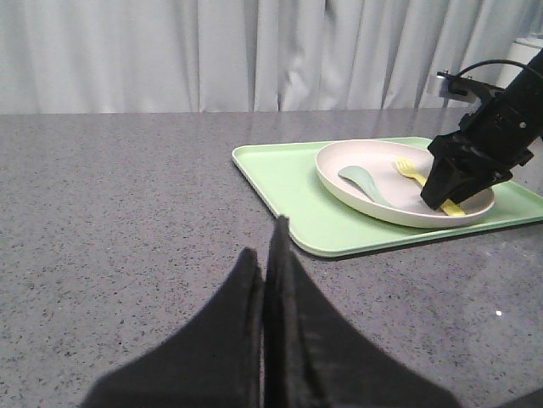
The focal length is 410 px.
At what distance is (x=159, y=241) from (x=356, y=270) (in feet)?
0.63

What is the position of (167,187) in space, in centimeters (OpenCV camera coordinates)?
(-12.7, 0.3, 50.7)

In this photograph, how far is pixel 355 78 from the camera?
0.89 metres

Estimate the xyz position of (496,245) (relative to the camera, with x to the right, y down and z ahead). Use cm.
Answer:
(25.1, 6.7, 46.8)

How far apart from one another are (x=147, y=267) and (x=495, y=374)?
290 millimetres

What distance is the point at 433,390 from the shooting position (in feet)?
0.20

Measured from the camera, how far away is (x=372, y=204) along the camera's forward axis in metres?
0.45

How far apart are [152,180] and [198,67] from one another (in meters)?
0.31

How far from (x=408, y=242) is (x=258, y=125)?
1.286ft

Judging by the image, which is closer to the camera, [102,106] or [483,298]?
[483,298]

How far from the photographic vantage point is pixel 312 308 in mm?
85

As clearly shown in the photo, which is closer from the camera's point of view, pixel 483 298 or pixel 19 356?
pixel 19 356

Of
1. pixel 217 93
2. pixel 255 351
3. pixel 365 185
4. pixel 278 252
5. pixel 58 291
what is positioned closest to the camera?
pixel 255 351

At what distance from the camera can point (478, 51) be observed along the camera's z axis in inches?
38.65

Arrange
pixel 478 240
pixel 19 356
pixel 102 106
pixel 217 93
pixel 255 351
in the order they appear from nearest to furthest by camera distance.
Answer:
pixel 255 351, pixel 19 356, pixel 478 240, pixel 102 106, pixel 217 93

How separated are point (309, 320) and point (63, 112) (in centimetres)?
72.8

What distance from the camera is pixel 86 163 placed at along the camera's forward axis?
54.2 cm

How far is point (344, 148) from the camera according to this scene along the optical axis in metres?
0.62

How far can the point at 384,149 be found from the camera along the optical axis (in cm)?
64.1

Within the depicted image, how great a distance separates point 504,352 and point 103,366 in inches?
11.72

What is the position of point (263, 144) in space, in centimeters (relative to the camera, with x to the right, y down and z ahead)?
(-1.3, -6.1, 62.6)

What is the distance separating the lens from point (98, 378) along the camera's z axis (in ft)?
0.87

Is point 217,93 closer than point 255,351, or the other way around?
point 255,351
